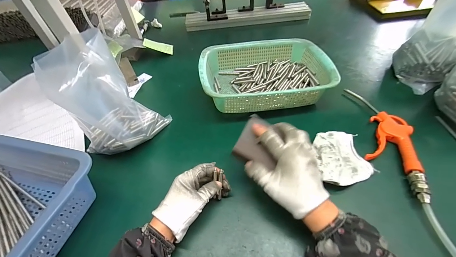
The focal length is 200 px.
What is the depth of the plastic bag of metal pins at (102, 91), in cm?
37.5
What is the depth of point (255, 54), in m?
0.466
